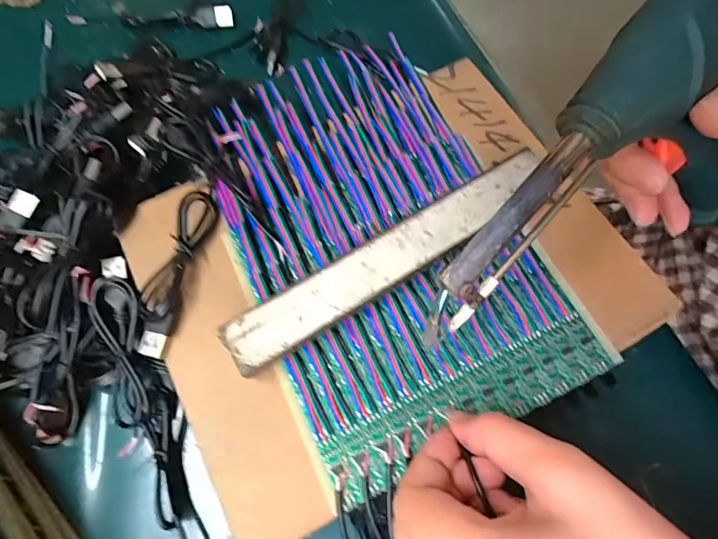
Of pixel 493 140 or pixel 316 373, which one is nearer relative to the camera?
pixel 316 373

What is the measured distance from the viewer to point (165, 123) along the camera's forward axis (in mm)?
262

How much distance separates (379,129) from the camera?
0.274 meters

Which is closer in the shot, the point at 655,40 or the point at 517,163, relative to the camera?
the point at 655,40

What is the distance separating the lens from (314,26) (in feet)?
1.216

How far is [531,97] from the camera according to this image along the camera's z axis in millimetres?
1246

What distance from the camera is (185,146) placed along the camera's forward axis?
0.258m

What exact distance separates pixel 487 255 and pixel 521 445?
77mm

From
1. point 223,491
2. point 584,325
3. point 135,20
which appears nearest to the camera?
point 223,491

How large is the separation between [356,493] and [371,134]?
20.5cm

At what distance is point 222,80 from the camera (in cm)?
34.1

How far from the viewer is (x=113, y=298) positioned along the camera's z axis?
9.80 inches

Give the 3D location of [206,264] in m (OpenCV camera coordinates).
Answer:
(-0.088, -0.003, 0.250)

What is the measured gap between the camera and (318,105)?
28.1 cm

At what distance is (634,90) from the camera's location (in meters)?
0.169

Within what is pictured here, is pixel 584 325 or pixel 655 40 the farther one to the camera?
pixel 584 325

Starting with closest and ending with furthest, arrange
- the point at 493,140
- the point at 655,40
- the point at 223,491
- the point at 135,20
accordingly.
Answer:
the point at 655,40
the point at 223,491
the point at 493,140
the point at 135,20

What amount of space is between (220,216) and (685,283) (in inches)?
12.03

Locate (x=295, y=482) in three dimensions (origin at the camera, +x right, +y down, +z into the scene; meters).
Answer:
(-0.031, 0.104, 0.210)

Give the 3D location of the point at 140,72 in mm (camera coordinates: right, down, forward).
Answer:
(-160, -145, 316)

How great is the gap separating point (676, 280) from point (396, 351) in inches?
8.23

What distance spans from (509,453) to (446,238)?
107 millimetres

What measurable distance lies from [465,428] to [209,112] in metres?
0.249
